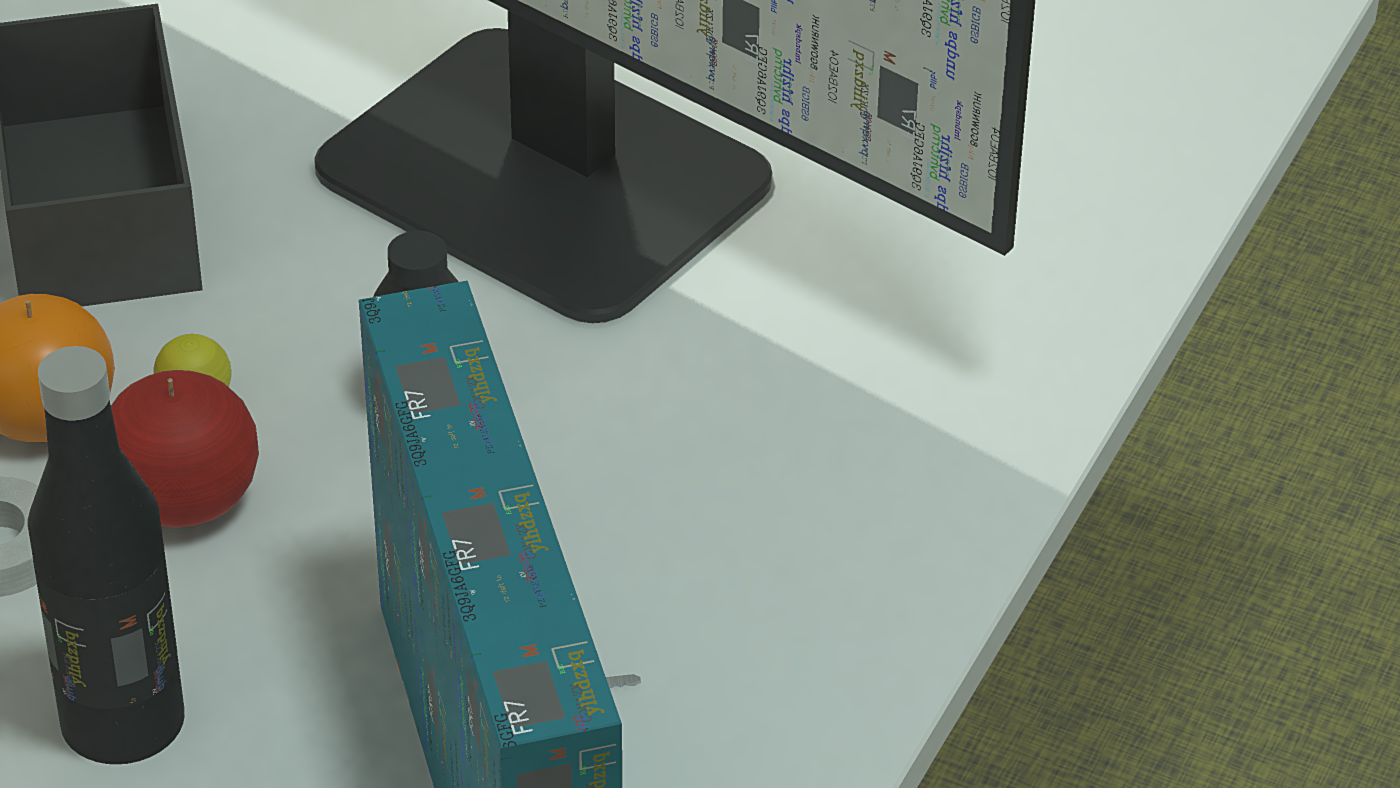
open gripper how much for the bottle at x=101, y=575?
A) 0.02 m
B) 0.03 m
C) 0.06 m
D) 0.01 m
C
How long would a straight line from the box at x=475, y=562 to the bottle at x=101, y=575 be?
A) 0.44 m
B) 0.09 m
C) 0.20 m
C
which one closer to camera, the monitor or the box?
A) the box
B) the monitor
A
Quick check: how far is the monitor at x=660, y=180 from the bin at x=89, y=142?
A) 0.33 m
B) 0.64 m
A
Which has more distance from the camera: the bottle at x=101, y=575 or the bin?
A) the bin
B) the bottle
A
